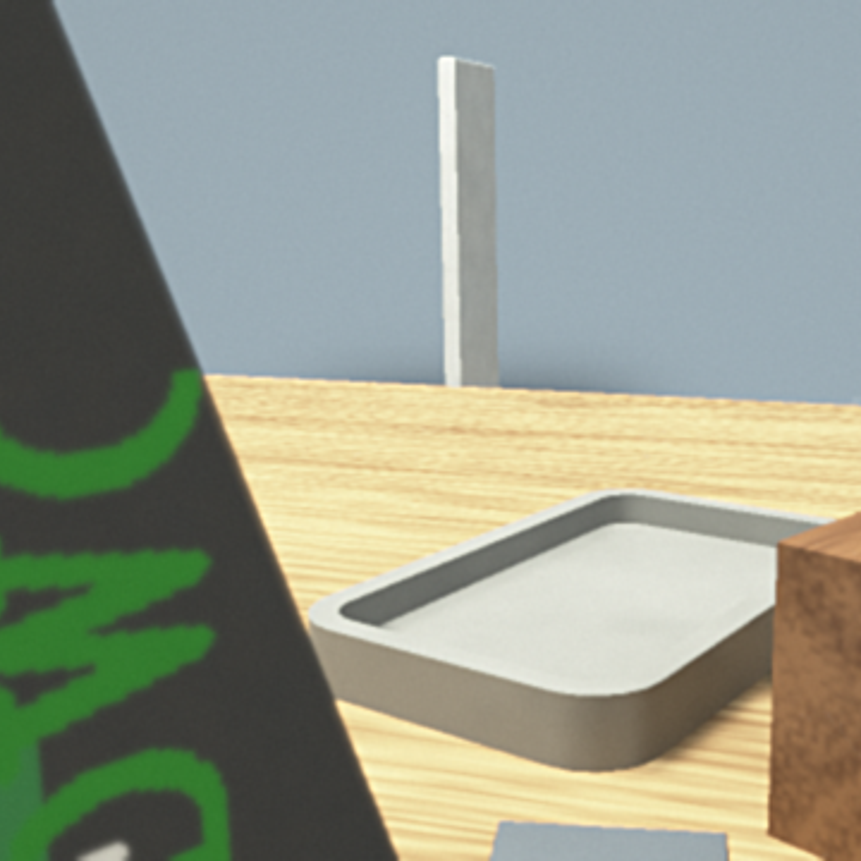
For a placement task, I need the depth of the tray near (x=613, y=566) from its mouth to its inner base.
0.4 in

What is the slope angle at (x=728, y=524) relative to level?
89°

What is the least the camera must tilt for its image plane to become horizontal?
78°

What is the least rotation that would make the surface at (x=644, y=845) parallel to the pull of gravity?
90°

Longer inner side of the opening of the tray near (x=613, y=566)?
6.2 in

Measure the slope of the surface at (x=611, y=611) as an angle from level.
0°

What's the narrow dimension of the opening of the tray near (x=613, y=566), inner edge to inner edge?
3.6 in

